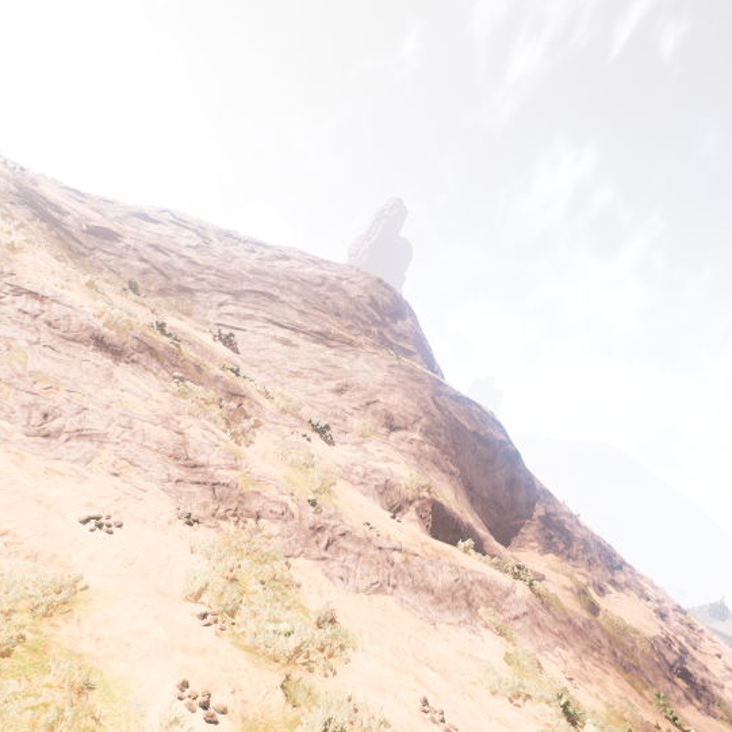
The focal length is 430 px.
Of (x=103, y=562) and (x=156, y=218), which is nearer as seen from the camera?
(x=103, y=562)

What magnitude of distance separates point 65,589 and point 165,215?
3476 centimetres

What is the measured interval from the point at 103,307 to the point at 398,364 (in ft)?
54.2

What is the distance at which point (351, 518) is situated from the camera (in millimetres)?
10746

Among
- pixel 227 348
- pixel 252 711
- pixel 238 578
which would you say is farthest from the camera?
pixel 227 348

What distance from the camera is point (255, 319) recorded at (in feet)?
76.2

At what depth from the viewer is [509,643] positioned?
10.7 m

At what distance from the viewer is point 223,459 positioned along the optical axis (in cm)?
1020

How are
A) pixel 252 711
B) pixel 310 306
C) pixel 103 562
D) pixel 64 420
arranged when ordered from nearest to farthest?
pixel 252 711 < pixel 103 562 < pixel 64 420 < pixel 310 306

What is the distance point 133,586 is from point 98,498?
7.49 ft

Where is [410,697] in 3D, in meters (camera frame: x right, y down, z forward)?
(0.65, 4.91, 6.19)

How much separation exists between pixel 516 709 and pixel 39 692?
8135 mm

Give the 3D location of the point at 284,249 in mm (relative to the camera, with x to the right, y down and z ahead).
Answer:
(-8161, -11399, 43142)

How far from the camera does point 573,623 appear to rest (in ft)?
47.5

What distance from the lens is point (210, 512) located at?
8.46m

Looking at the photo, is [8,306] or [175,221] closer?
[8,306]

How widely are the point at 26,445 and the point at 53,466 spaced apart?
587mm

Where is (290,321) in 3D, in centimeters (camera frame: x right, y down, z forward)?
(-454, -257, 2551)

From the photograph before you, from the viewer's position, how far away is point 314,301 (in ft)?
107

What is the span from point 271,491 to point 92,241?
1841 centimetres

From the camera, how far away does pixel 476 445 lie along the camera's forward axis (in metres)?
24.8

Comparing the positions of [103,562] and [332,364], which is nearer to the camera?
[103,562]

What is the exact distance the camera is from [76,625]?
4105 mm
